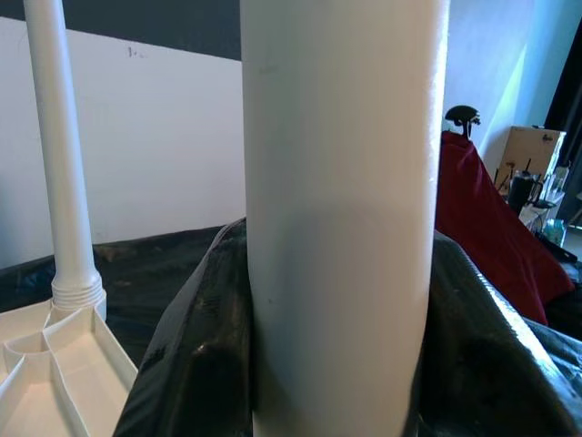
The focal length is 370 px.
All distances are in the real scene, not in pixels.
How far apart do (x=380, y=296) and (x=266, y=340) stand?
2.1 centimetres

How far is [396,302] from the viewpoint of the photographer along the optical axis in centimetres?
5.8

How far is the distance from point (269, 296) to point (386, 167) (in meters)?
0.028

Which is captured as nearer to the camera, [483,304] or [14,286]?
[483,304]

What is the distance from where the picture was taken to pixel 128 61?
623 millimetres

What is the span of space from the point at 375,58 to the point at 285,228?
0.029 m

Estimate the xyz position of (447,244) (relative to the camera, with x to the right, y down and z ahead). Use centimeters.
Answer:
(2.9, 0.5, 6.9)

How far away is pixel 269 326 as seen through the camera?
0.061 metres

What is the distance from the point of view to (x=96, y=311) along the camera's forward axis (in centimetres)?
42.0

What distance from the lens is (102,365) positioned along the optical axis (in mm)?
354

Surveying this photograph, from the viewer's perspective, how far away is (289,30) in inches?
2.19

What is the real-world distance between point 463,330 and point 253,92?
0.050 m

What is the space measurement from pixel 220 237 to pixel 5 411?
1.125 ft

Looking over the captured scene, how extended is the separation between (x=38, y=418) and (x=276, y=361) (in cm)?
33.9

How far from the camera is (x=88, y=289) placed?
1.418 feet

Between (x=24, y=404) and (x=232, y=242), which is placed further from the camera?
(x=24, y=404)

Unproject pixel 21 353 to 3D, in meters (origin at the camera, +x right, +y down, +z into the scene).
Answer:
(-0.265, 0.132, 0.351)

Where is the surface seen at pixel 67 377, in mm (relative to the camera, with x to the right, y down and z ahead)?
(-210, 148, 335)

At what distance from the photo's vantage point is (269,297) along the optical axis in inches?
2.39

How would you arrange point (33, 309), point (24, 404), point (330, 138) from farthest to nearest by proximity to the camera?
1. point (33, 309)
2. point (24, 404)
3. point (330, 138)

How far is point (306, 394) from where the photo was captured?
0.060m

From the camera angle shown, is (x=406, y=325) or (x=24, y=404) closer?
(x=406, y=325)

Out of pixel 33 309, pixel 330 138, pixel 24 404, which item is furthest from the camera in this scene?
pixel 33 309
